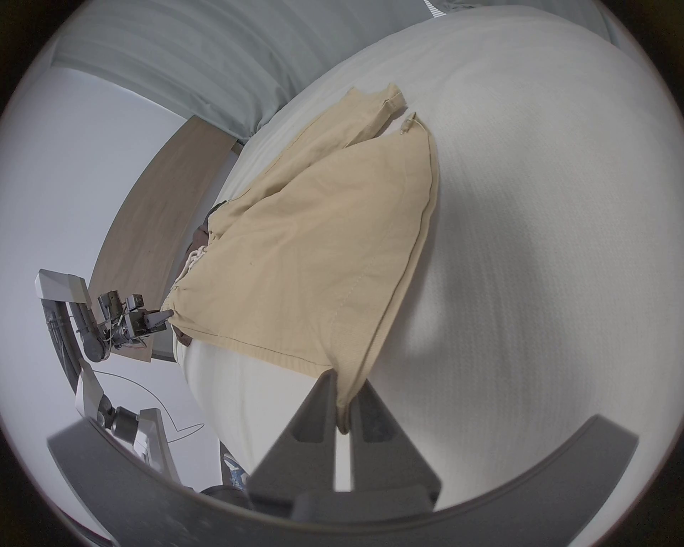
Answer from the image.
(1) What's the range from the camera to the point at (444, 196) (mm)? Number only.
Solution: 110
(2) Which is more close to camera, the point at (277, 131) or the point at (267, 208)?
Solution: point at (267, 208)
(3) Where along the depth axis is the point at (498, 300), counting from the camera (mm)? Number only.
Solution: 77
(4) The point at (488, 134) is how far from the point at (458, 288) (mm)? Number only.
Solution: 125
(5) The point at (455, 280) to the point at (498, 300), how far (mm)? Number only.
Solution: 26
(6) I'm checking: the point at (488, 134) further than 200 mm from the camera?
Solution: Nope
